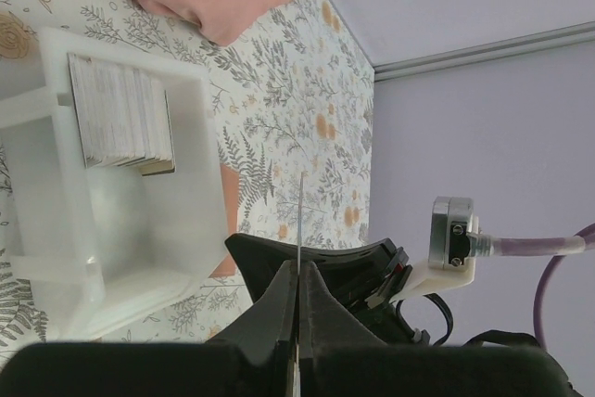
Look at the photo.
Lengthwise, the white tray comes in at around 18.2 centimetres.
